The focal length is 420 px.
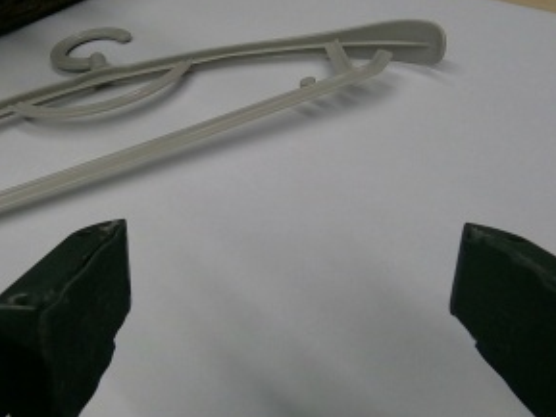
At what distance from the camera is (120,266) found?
0.272 ft

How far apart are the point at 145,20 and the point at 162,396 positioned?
320 millimetres

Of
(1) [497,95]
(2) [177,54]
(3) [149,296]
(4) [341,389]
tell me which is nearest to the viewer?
(4) [341,389]

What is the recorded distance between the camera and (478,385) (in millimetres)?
154

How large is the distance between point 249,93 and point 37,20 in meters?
0.23

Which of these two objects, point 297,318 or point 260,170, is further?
point 260,170

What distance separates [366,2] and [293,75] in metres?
0.13

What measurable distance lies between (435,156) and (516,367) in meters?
0.17

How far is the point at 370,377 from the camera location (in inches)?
6.15

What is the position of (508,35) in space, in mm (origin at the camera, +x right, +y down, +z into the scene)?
(168, -127, 317)

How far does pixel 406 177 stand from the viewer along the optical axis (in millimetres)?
222

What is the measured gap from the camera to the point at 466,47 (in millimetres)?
307

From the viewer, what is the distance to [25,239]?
0.20 meters

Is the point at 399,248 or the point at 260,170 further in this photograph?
the point at 260,170

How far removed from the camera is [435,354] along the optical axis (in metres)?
0.16

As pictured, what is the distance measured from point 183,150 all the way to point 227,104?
0.159 ft

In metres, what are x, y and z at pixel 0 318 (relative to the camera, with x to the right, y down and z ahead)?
(-0.041, 0.016, 0.059)

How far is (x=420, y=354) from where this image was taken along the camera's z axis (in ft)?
0.53

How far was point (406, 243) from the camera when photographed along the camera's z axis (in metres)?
0.20

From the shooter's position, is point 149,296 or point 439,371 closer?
point 439,371

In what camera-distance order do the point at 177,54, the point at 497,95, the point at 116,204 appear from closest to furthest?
1. the point at 116,204
2. the point at 497,95
3. the point at 177,54

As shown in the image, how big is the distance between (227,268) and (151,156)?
91mm

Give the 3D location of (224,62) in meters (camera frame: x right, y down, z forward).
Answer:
(-0.039, -0.106, 0.303)
